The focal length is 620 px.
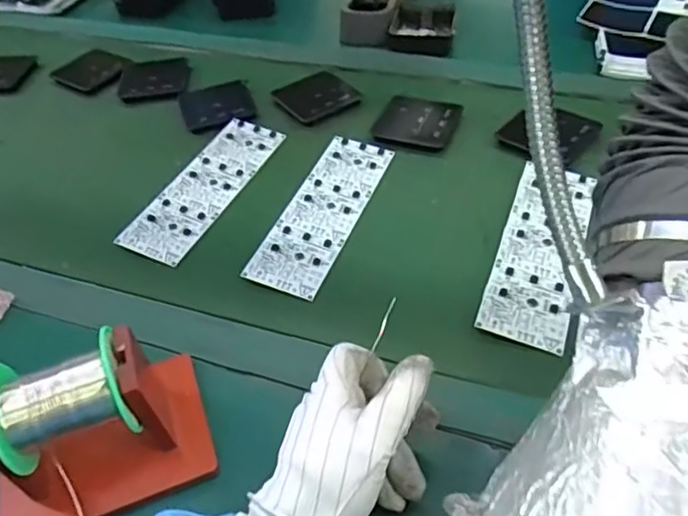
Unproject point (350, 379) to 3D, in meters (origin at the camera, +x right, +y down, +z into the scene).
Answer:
(0.004, 0.071, 0.366)

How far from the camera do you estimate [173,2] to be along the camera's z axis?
3.175 ft

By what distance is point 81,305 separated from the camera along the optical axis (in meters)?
0.52

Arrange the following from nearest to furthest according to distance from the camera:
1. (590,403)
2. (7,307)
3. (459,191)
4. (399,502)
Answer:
1. (590,403)
2. (399,502)
3. (7,307)
4. (459,191)

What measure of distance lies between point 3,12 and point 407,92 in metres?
0.68

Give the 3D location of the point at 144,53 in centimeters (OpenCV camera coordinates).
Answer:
(-26.7, -27.3, 83.1)

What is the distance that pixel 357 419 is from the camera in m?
0.34

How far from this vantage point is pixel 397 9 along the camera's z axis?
2.662 feet

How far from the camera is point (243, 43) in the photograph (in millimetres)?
858

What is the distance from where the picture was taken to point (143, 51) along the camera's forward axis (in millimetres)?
836

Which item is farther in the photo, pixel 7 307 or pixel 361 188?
pixel 361 188

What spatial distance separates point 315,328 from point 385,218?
140mm

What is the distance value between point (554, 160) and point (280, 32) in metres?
0.74

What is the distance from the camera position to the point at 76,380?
1.216ft

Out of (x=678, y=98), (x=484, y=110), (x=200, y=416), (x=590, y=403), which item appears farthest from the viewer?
(x=484, y=110)

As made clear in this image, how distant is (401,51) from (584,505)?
2.409 feet

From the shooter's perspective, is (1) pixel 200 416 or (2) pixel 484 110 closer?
(1) pixel 200 416

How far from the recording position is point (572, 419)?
252 mm

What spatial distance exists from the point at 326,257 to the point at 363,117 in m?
0.21

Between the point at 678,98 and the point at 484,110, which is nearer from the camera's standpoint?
the point at 678,98

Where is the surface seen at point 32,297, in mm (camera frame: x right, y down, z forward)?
(-268, 34, 535)

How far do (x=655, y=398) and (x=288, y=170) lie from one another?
0.46 meters

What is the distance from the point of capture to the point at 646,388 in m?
0.24
